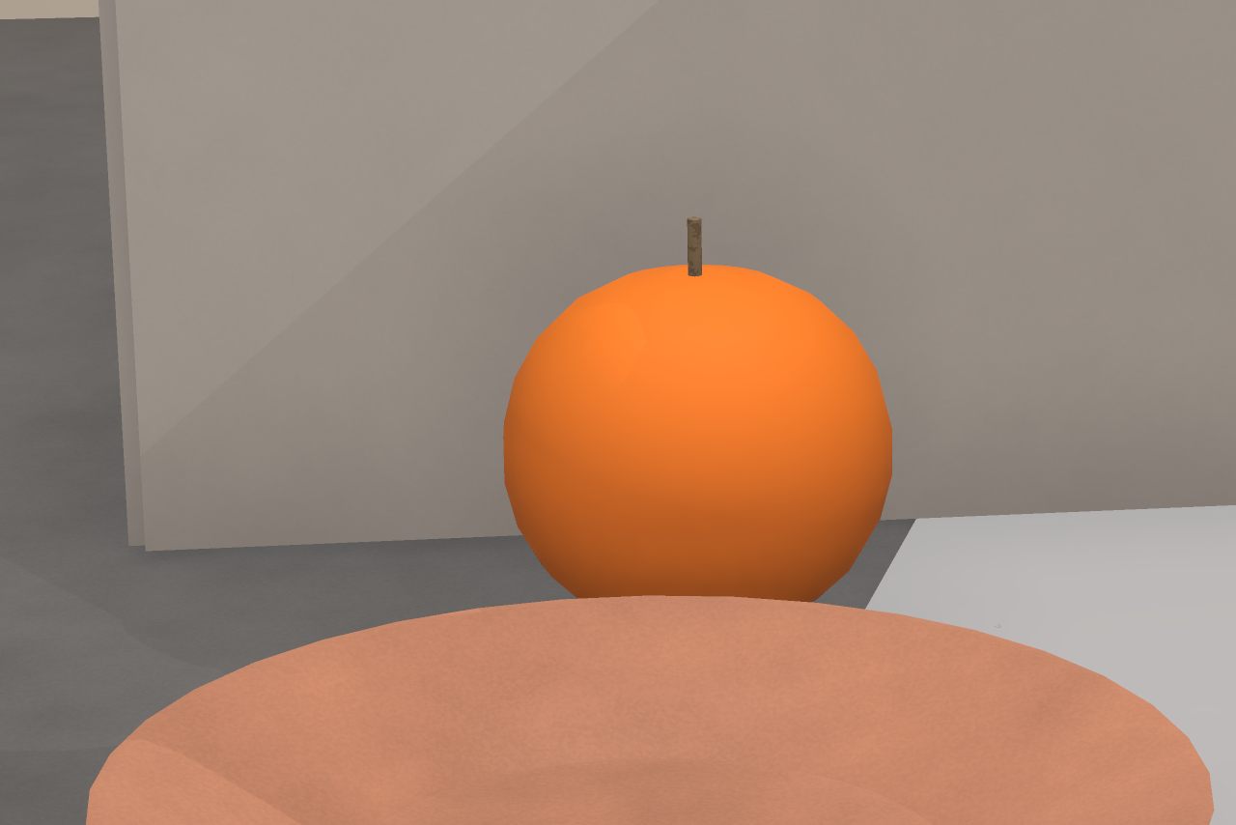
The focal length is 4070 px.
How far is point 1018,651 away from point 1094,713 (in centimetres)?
2.6

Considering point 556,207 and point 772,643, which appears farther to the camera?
point 556,207

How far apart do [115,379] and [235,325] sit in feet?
0.45

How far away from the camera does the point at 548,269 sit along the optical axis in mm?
769

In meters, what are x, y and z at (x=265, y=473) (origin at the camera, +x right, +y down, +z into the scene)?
(-0.067, 0.012, 0.776)

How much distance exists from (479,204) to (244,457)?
6.6 centimetres

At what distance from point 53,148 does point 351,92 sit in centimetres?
37.6

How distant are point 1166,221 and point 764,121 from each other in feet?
0.26

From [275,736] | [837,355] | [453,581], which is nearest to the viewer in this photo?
[275,736]

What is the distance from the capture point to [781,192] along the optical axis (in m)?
0.77

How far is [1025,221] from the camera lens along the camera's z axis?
77.3cm

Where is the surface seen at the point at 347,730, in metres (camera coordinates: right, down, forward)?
(-0.043, 0.051, 0.653)

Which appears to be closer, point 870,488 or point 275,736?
point 275,736

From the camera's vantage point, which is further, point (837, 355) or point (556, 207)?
point (556, 207)

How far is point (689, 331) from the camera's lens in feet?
2.30

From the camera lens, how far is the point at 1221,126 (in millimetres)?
771

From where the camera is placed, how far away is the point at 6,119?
115.3 cm

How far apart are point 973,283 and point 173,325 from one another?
152mm

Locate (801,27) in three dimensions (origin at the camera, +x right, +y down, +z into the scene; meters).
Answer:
(0.034, -0.072, 0.759)

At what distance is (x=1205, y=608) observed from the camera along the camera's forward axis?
0.74 meters

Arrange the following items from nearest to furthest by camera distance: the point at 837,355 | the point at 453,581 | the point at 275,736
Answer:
the point at 275,736 < the point at 837,355 < the point at 453,581

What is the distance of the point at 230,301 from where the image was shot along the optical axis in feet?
2.51

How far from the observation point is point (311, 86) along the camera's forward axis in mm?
755
